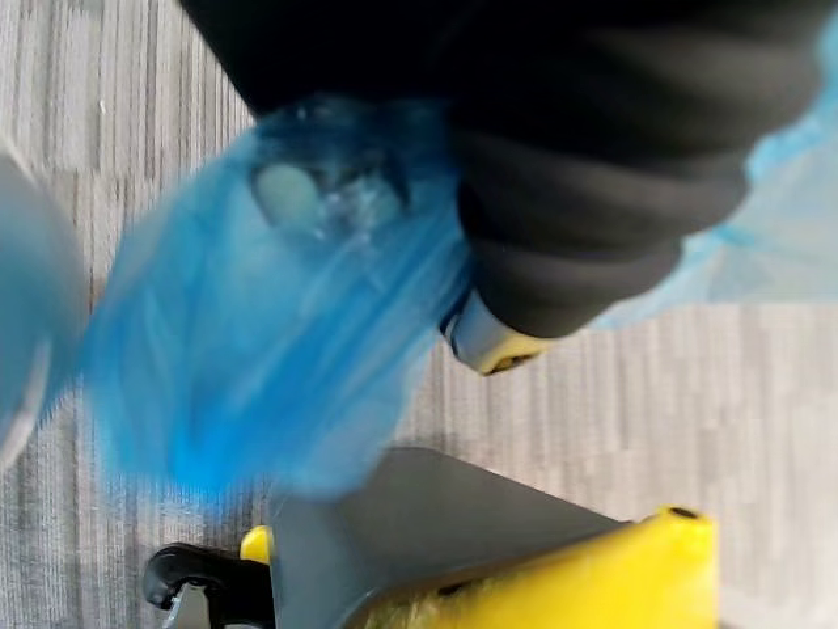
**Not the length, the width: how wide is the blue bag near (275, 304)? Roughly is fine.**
8 centimeters

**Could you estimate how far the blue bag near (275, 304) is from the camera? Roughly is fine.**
9 centimeters

